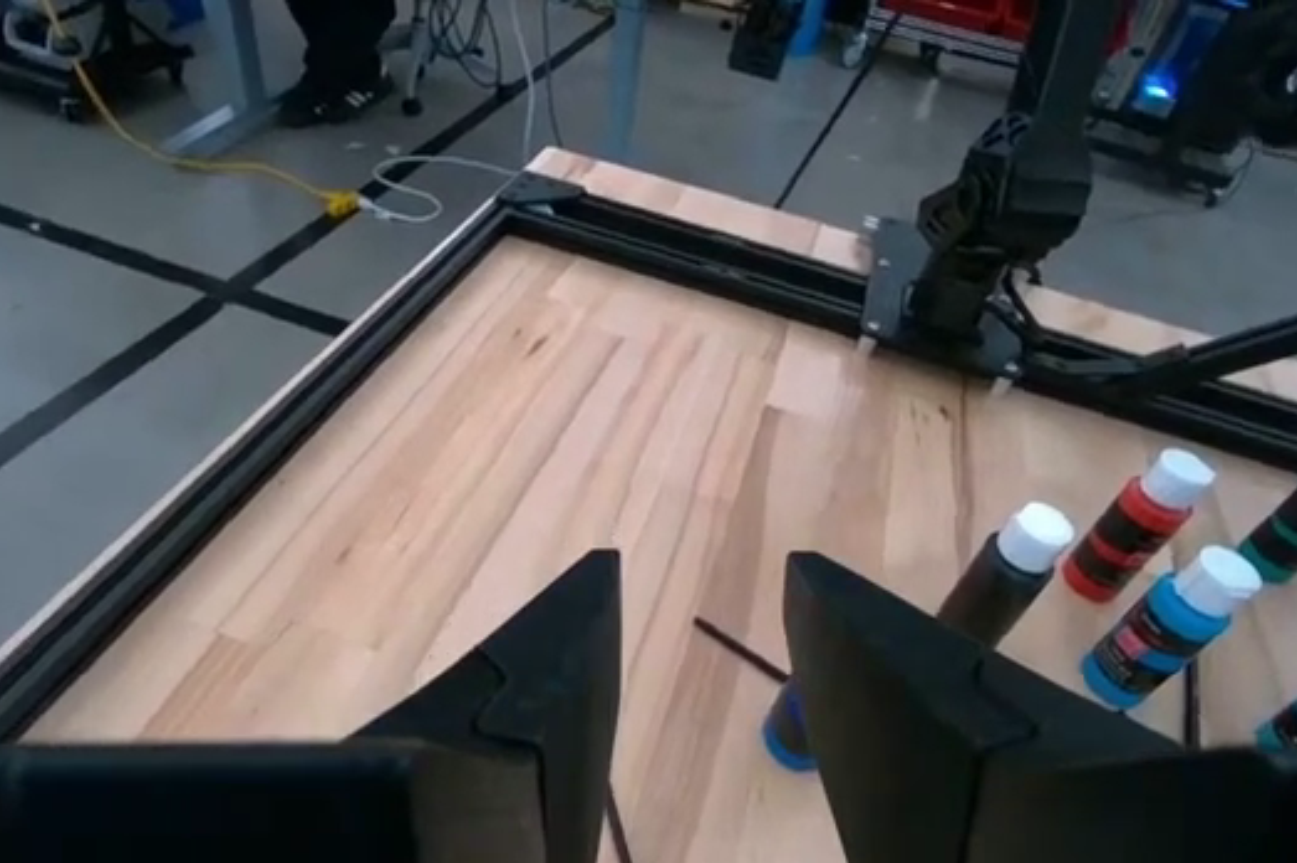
grip width for the white cap near (1037, 531) (metres): 0.03
the white cap near (1037, 531) depth estimate (metres): 0.37
